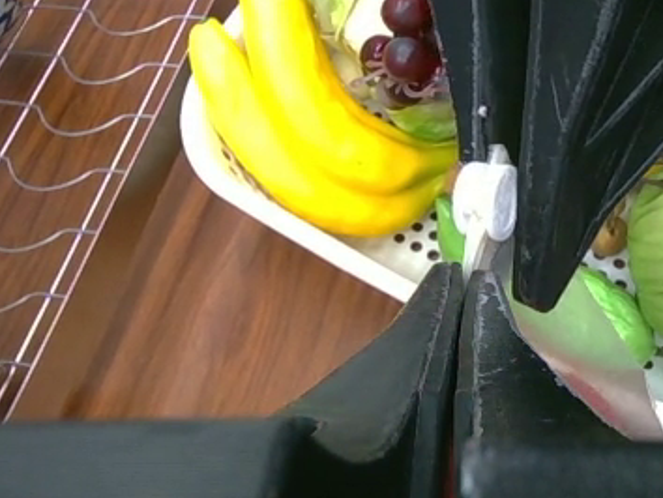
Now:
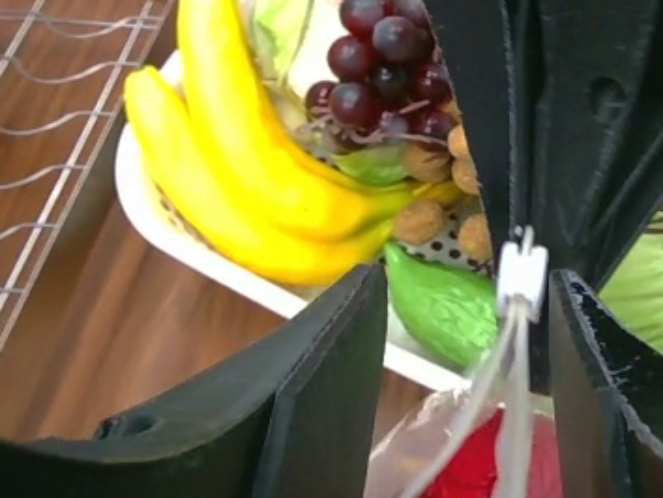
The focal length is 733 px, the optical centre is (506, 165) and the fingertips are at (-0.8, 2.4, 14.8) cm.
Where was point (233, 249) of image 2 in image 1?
[290, 199]
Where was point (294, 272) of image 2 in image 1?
[349, 223]
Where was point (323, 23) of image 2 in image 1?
out of view
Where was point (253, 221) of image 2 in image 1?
[309, 173]
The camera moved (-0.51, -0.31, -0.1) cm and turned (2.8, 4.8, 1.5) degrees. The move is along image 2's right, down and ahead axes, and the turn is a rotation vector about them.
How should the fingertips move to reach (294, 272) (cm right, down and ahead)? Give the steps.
In image 1: (349, 223)
Lens distortion: small
With the camera's turn undone = (349, 223) rotated by (-2.8, -4.8, -1.5) degrees = (285, 266)
Parallax in x = 285 − 294 = -9 px, too small to triangulate
Depth ≈ 38.8 cm
Right of the camera = (x − centre x) × depth ÷ focal length = (294 − 506) × 38.8 ÷ 733 = -11.2 cm
Down from the camera = (y − centre y) × depth ÷ focal length = (272 − 165) × 38.8 ÷ 733 = 5.7 cm
Offset = (right, down, depth) − fingertips = (-11.2, 5.7, 38.8) − (-0.8, 2.4, 14.8) = (-10.4, 3.3, 24.0) cm
If I closed now, would that point be between the fingertips? no
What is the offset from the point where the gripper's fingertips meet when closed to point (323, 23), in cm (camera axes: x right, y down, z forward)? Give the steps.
In image 1: out of view, so can't triangulate
Depth ≈ 37.6 cm
Right of the camera = (x − centre x) × depth ÷ focal length = (323 − 506) × 37.6 ÷ 733 = -9.4 cm
Down from the camera = (y − centre y) × depth ÷ focal length = (23 − 165) × 37.6 ÷ 733 = -7.3 cm
Offset = (right, down, depth) − fingertips = (-9.4, -7.3, 37.6) − (-0.8, 2.4, 14.8) = (-8.6, -9.7, 22.8) cm
If I closed now, would that point be between the fingertips? no
